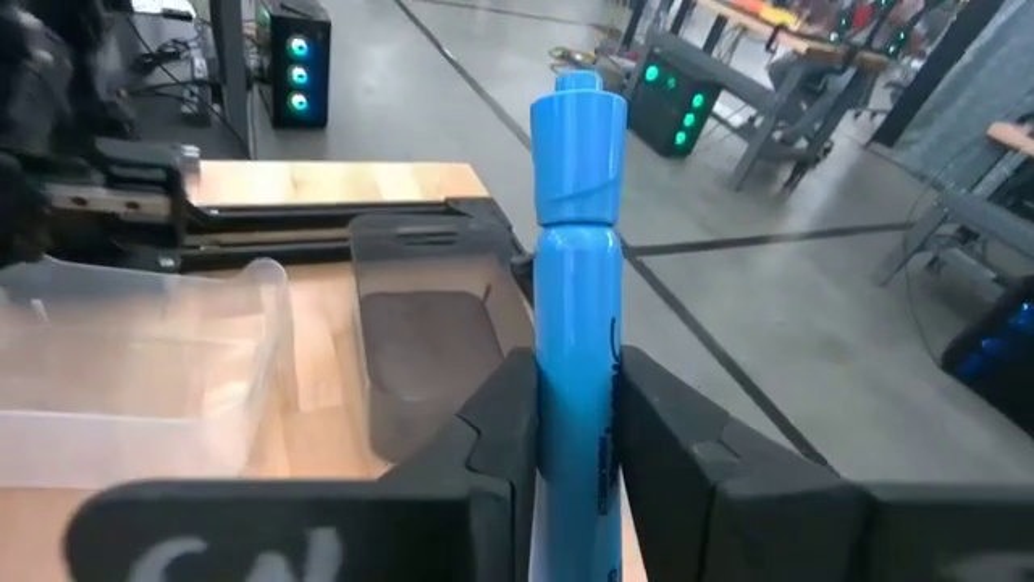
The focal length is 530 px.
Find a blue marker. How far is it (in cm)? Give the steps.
Pixel: (579, 113)
Edges: (537, 326), (619, 326)
Size in pixels = 619 - 537 = 82 px
Real size ~ 1.5 cm
Depth = focal length * real size / size in pixels = 530 * 1.5 / 82 = 9.7 cm
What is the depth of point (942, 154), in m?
4.199
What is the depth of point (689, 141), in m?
3.291
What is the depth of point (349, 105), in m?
2.701
